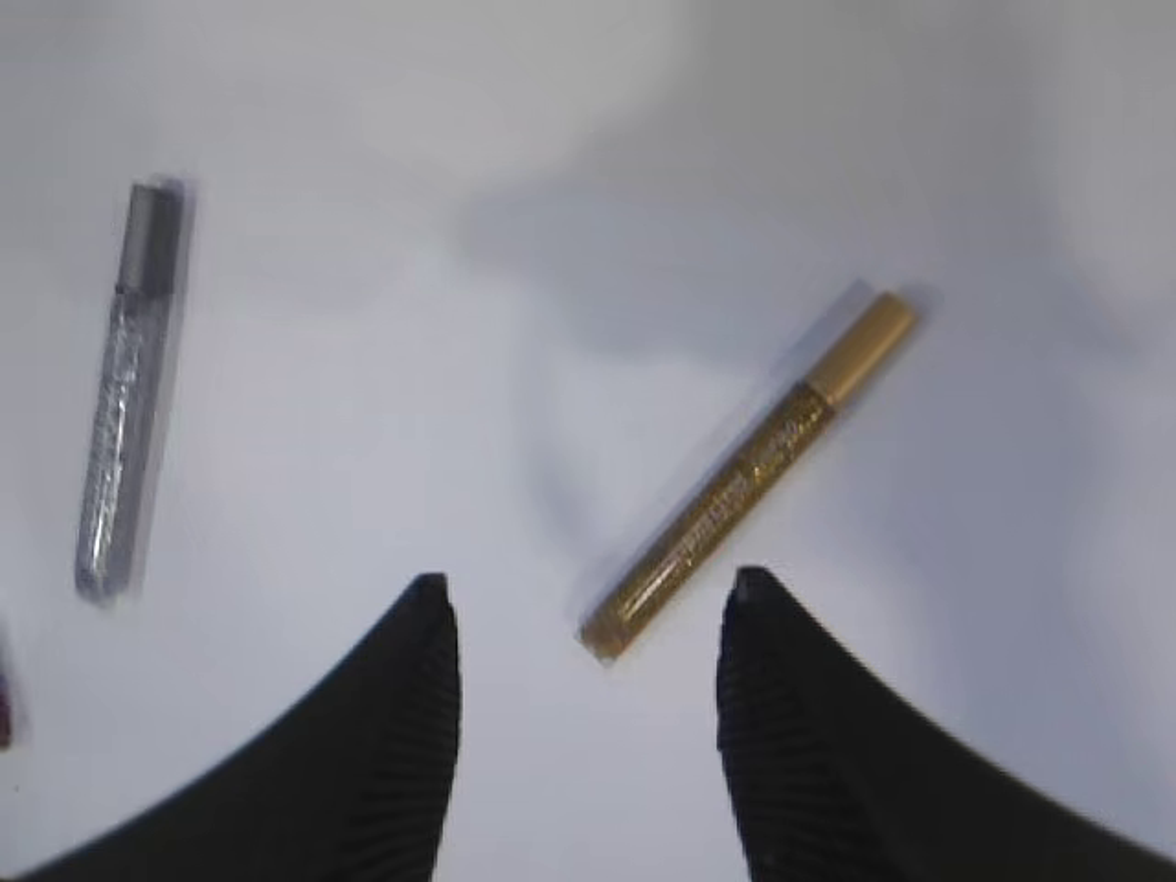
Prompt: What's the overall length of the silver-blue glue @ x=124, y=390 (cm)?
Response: about 13.1 centimeters

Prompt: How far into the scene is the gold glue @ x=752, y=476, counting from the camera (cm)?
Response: about 24.8 centimeters

